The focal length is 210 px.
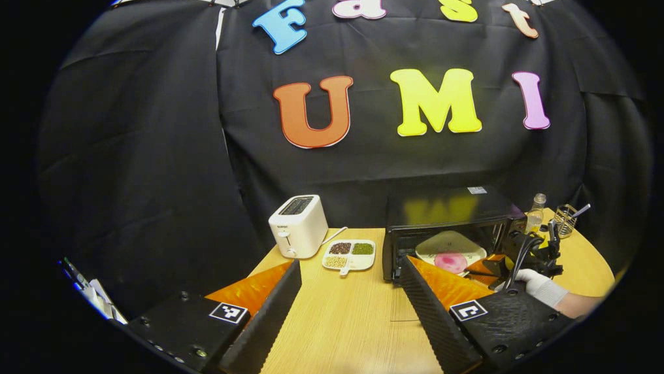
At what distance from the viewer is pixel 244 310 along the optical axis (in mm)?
75

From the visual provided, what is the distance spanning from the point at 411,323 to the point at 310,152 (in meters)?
0.69

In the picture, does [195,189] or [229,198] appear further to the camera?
[229,198]

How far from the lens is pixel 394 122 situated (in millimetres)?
693

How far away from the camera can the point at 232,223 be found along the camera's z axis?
762 millimetres

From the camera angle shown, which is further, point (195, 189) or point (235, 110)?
point (235, 110)

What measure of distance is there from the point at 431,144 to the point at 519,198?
1.678 feet

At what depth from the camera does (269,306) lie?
0.290 ft

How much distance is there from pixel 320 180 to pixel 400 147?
32.9cm

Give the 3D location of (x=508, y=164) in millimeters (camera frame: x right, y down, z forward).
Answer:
(699, -89, 605)

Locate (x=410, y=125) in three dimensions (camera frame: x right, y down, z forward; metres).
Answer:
(0.283, -0.253, 0.686)

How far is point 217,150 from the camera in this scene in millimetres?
691

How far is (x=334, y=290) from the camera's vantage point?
18.41 inches

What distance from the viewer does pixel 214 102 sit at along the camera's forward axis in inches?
25.47

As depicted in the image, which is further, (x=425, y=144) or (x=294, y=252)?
(x=425, y=144)

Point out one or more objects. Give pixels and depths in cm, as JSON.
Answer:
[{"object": "plate", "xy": [449, 248], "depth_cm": 44.6}, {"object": "white toaster", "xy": [297, 233], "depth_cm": 55.9}, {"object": "black electric oven", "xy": [449, 211], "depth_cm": 41.1}]

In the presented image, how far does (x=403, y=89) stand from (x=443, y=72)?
18.5 centimetres

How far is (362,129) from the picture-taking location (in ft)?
2.36
